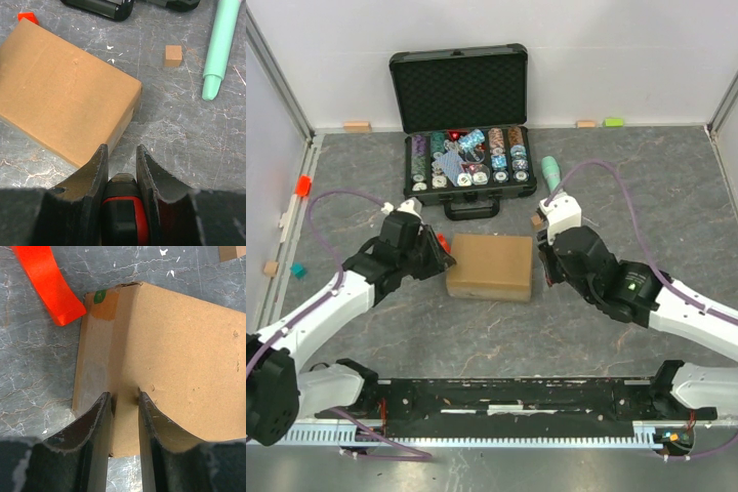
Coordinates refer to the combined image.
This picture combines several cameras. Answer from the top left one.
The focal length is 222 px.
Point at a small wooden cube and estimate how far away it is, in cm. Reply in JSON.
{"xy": [174, 55], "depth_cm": 34.3}
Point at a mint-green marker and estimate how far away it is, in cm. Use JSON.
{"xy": [220, 47], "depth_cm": 34.1}
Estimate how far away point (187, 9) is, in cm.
36.3
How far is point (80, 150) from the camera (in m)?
0.240
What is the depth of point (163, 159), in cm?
33.8
